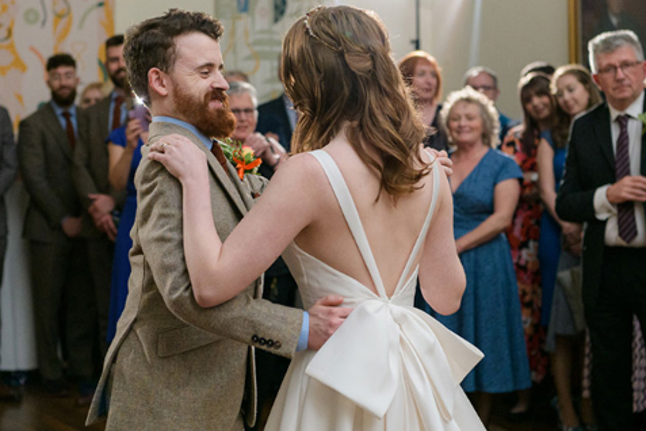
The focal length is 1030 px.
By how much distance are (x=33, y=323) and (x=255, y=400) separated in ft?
15.2

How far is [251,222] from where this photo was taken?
6.22 ft

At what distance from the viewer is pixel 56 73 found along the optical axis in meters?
6.45

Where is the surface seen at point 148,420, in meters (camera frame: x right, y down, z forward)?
(-0.36, 0.42, 2.08)

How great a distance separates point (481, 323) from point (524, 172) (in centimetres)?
109

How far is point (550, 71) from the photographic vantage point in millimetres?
5941

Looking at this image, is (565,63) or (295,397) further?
(565,63)

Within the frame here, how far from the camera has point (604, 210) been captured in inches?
157

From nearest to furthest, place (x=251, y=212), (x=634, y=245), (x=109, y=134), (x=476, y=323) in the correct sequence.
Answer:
(x=251, y=212), (x=634, y=245), (x=476, y=323), (x=109, y=134)

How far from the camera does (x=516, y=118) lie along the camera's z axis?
24.9 ft

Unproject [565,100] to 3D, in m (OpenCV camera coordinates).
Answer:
(1.28, -0.60, 5.49)

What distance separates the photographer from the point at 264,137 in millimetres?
4957

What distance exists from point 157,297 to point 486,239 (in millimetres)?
3108

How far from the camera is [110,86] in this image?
281 inches

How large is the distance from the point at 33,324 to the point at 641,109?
4.18 meters

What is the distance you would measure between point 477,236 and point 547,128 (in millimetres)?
1046

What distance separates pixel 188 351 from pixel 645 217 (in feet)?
7.77

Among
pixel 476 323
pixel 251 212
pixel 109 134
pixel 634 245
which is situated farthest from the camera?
pixel 109 134

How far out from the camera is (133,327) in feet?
7.02

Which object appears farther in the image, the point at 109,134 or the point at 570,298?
the point at 109,134

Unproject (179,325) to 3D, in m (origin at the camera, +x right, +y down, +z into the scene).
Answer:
(-0.29, 0.23, 2.09)

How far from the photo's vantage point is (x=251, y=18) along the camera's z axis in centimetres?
756

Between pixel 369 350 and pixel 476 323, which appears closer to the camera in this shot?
pixel 369 350
